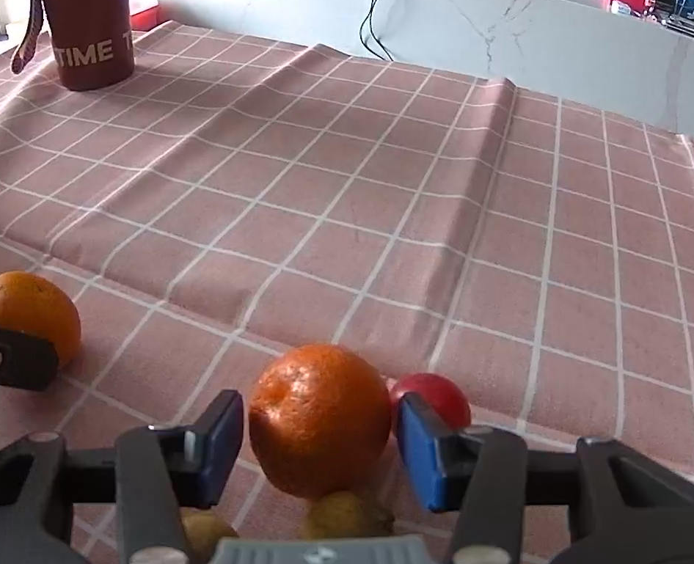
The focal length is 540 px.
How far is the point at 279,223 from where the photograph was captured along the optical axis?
0.887 ft

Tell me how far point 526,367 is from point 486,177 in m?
0.142

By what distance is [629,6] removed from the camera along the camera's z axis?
51.00 inches

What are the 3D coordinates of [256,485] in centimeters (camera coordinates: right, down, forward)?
(-2.8, 6.5, 16.6)

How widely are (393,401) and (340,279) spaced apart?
0.082 m

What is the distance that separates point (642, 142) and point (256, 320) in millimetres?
333

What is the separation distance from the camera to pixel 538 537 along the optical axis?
0.148 meters

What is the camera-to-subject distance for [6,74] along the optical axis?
0.447 m

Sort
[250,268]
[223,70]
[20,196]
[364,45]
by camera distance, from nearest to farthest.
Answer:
[250,268]
[20,196]
[223,70]
[364,45]

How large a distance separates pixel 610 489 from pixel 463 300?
0.535 feet

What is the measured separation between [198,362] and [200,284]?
43 mm

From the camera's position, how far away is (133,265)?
238 millimetres

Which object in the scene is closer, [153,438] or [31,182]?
[153,438]

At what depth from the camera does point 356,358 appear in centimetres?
15.9

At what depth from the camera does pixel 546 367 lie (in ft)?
0.677

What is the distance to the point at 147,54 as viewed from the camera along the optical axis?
461 millimetres

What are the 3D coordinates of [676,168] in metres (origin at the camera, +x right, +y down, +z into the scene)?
(0.246, -0.083, 0.350)

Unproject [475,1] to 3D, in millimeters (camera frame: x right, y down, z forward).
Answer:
(363, -773, 1359)

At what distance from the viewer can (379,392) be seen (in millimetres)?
156

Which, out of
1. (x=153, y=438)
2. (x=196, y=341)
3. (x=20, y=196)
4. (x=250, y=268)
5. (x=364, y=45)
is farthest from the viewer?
(x=364, y=45)

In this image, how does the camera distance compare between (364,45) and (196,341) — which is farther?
(364,45)

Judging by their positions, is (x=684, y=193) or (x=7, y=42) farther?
(x=7, y=42)

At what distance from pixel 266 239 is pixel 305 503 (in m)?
0.134
